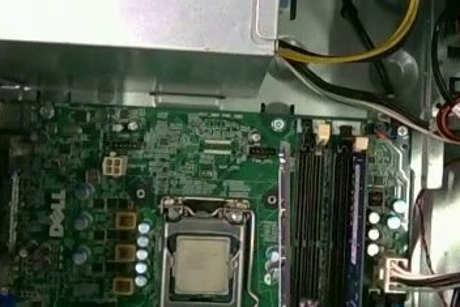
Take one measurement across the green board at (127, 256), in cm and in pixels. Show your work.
Actual size ≈ 15.0 cm
Opposite edges: (10, 250), (273, 265)
Size in pixels = sqrt((273 - 10)^2 + (265 - 250)^2) = 263 px
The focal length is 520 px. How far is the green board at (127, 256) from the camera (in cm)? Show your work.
Depth = focal length * actual size / size in pixels = 520 * 15.0 / 263 = 29.7 cm
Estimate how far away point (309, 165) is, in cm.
29.7
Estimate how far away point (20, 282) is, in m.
0.291
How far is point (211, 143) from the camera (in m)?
0.300
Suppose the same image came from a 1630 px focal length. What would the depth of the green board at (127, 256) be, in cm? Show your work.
Depth = focal length * actual size / size in pixels = 1630 * 15.0 / 263 = 93.0 cm
